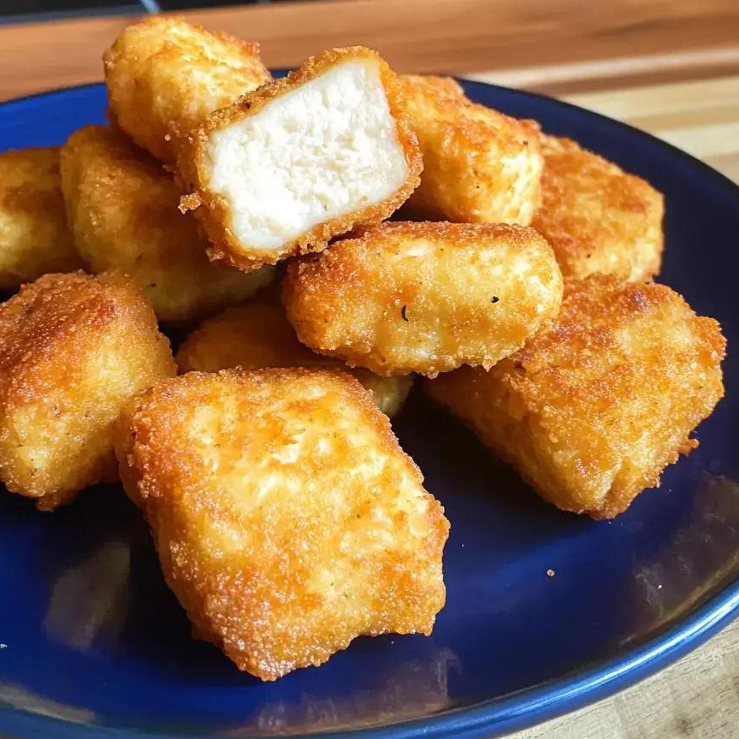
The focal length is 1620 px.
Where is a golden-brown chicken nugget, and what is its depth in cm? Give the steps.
Location: (284, 512)
Edge pixels: (144, 394), (426, 633)
Size in the image = sqrt((426 - 144)^2 + (633 - 394)^2) = 370 px
True size: about 6.2 cm
Distance from the camera = focal length * true size / size in the image = 1620 * 6.2 / 370 = 27.1 cm
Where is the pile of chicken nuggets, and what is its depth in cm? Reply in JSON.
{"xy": [307, 329], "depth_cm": 29.2}
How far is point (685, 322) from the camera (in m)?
0.313
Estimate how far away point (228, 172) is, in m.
0.293
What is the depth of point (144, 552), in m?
0.286
